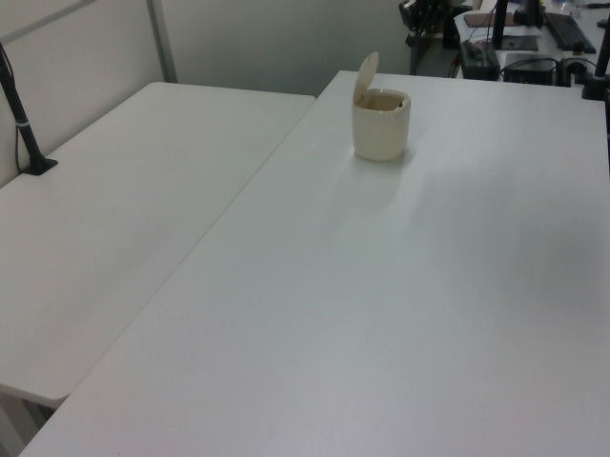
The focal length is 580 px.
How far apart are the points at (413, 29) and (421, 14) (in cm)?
3.4
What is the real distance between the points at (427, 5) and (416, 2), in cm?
2.5
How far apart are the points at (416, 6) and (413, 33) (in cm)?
7.2
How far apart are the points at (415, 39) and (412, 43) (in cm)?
1.0
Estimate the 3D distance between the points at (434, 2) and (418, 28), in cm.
5.8
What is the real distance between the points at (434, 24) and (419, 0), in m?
0.086
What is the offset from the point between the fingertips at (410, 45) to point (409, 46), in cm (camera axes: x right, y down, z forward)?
-0.3, 0.4, -0.7
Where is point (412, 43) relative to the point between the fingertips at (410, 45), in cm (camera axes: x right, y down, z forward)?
0.1, 0.1, -1.6
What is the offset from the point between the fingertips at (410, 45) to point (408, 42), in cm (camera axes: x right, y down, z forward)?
-0.7, 0.0, -1.7
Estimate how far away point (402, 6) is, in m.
1.135
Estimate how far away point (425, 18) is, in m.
1.158
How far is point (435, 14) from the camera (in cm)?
116.2
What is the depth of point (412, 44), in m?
1.213
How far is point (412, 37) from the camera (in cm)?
120.2
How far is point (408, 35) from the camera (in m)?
1.206
